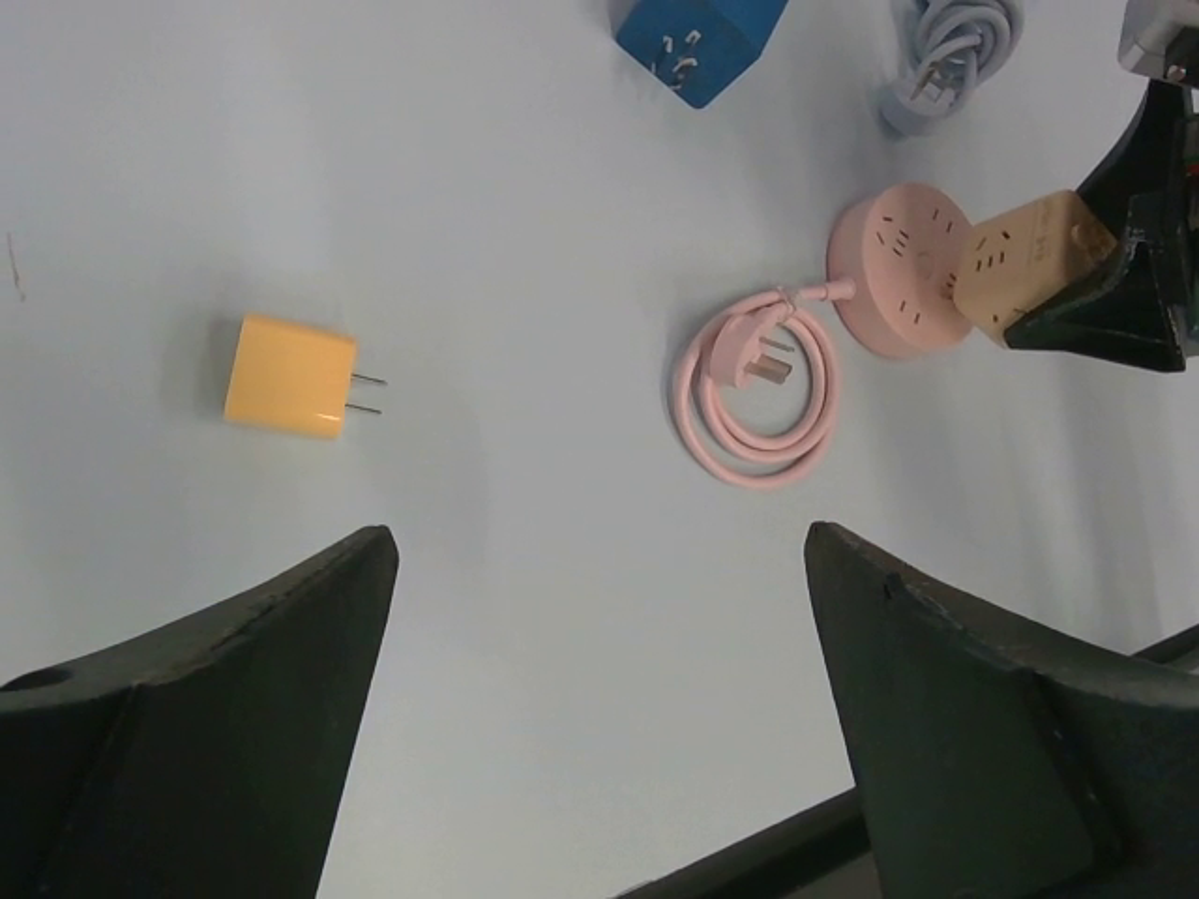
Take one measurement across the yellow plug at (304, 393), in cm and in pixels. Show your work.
Real size ≈ 3.9 cm
Edges: (297, 431), (318, 330)
Size in pixels = √((318 − 297)² + (431 − 330)²) = 103 px
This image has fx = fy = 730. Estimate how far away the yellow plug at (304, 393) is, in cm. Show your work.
Depth = focal length × real size ÷ size in pixels = 730 × 3.9 ÷ 103 = 27.6 cm
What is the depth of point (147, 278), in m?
0.28
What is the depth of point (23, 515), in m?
0.25
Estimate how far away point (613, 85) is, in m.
0.37
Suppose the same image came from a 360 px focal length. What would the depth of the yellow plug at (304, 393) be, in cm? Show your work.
Depth = focal length × real size ÷ size in pixels = 360 × 3.9 ÷ 103 = 13.6 cm
